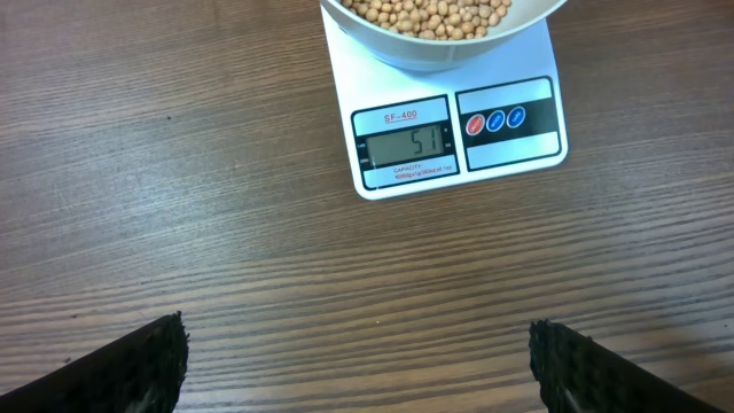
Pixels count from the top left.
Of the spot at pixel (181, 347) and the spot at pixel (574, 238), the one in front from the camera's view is the spot at pixel (181, 347).
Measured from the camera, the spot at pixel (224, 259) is 274 mm away.
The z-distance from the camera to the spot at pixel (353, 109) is 257 mm.
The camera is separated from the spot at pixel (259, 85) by 279 mm.
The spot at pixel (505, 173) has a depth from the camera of 259 mm.
